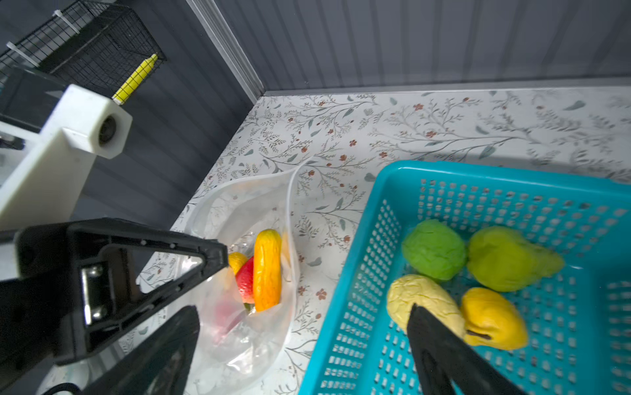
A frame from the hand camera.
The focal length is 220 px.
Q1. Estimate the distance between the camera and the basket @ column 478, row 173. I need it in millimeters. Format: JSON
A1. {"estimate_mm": 245}

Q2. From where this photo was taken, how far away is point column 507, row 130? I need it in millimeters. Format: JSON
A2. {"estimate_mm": 358}

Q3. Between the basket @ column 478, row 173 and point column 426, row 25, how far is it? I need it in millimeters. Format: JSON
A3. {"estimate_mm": 321}

